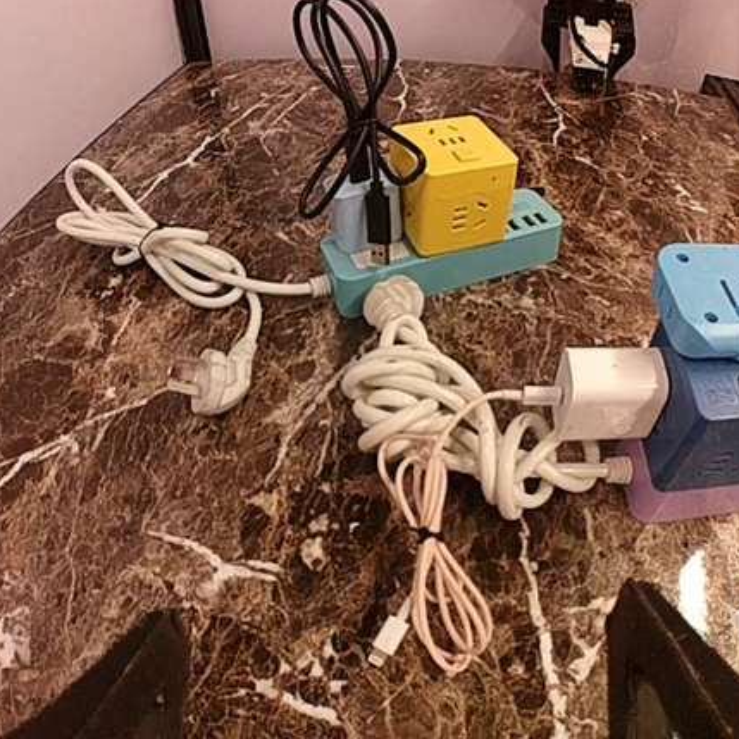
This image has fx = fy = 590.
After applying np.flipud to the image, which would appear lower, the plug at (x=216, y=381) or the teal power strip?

the teal power strip

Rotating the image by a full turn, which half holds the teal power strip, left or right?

right

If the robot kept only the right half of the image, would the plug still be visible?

no

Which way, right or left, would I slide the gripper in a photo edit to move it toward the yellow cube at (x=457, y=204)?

right

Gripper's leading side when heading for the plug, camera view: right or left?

left

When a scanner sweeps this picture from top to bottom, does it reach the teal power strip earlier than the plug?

yes

